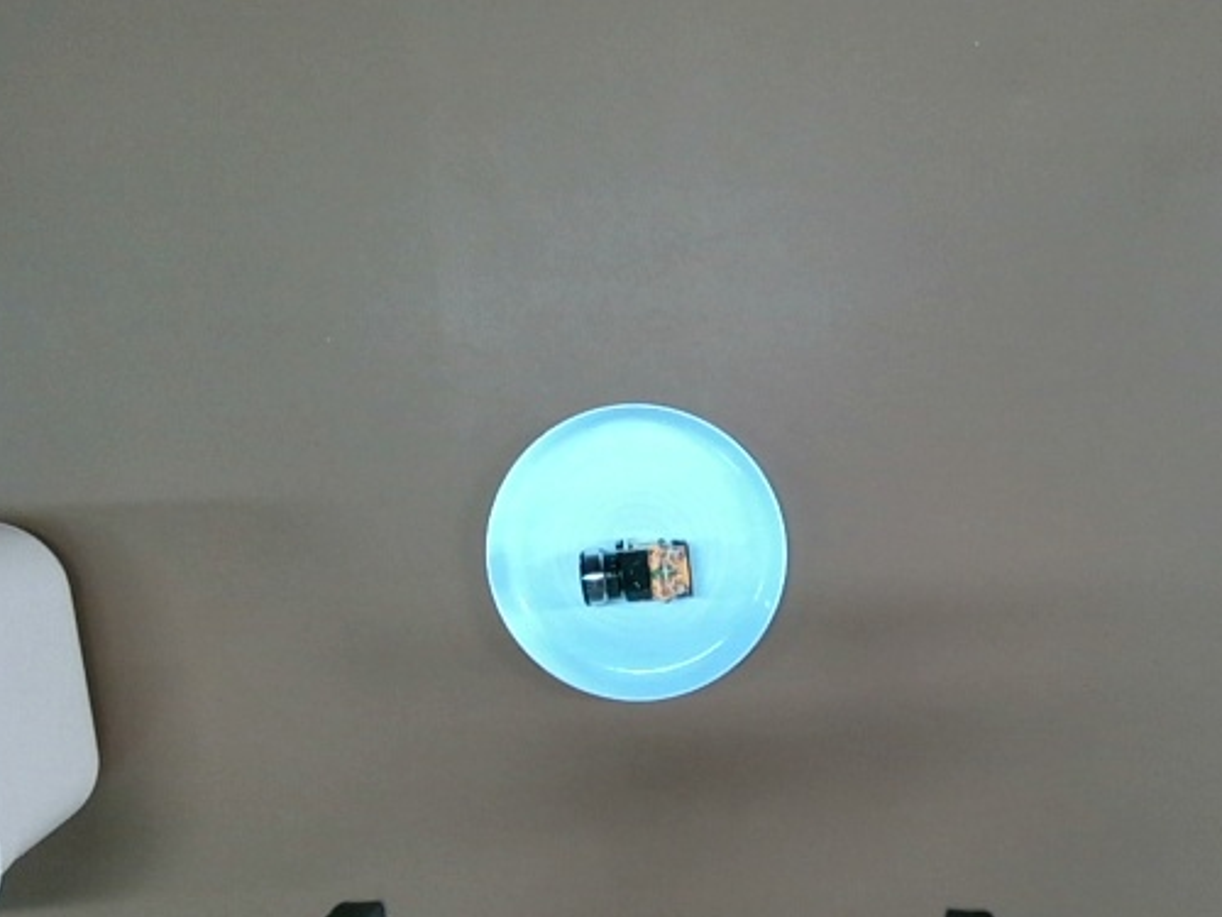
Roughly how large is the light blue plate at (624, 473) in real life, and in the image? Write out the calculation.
Real size: about 18.4 cm
Opposite edges: (487, 552), (785, 552)
Size in pixels = 785 - 487 = 298 px
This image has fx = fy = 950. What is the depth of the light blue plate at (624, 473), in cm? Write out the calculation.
Depth = focal length * real size / size in pixels = 950 * 18.4 / 298 = 58.7 cm
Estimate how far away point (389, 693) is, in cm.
60.9
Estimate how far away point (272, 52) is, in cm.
53.8
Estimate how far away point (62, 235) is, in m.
0.549
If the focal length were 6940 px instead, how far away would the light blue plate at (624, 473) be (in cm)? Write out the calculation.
Depth = focal length * real size / size in pixels = 6940 * 18.4 / 298 = 428.5 cm
